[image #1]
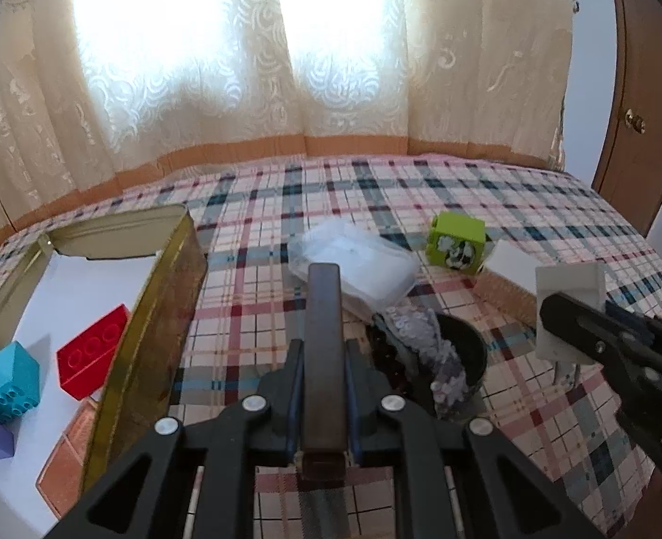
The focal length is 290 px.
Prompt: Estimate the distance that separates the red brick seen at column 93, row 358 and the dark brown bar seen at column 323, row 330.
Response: 13.8 cm

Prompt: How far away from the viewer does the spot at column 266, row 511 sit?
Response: 9.2 cm

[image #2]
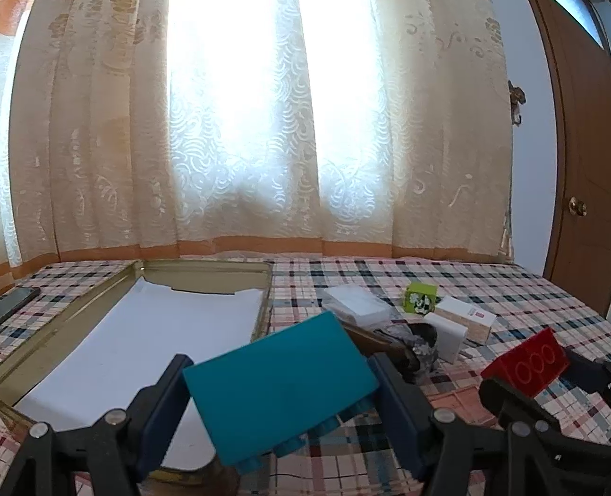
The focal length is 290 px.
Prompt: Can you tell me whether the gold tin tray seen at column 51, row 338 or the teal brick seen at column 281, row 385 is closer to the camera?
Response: The teal brick

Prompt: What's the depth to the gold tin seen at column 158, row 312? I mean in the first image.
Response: 13.2 cm

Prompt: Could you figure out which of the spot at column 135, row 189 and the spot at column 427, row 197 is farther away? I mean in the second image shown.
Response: The spot at column 427, row 197

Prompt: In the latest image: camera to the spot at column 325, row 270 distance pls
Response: 49.4 cm

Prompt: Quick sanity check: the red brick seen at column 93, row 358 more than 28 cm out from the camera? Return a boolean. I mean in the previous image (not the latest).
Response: False

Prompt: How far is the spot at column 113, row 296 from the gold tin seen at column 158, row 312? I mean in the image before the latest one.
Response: 9.5 cm

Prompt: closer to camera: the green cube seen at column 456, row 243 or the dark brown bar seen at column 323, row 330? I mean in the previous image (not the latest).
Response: The dark brown bar

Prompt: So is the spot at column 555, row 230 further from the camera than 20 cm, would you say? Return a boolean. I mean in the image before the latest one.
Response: True

